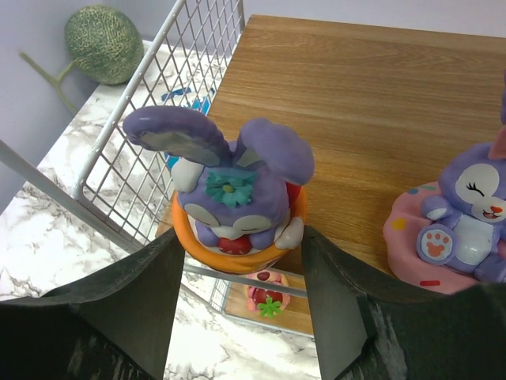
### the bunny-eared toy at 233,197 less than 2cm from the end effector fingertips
Nope.

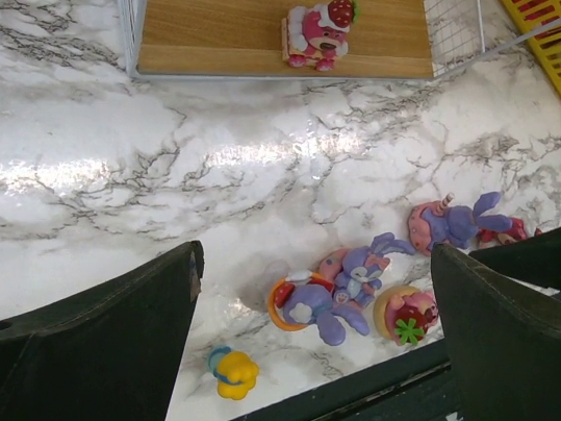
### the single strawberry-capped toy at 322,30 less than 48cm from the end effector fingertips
Yep.

